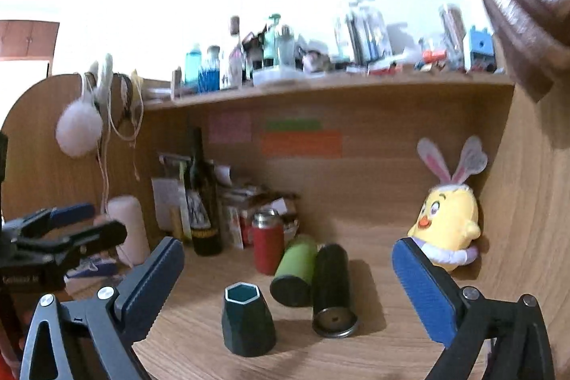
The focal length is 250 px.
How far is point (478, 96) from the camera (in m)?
0.354
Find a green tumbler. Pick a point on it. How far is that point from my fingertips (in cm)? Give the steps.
Where the fingertips would meet: at (289, 237), depth ≈ 12.9 cm
Green tumbler: at (290, 287), depth ≈ 36.1 cm
Ahead = object depth − fingertip depth = 36.1 − 12.9 = 23.2 cm
Right of the fingertips ≈ 0.4 cm
Down from the fingertips ≈ 15.0 cm
Total distance = √(ahead² + right² + down²) = √(23.2² + 0.4² + 15.0²) = 27.6 cm
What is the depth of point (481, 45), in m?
0.278
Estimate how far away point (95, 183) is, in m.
0.437
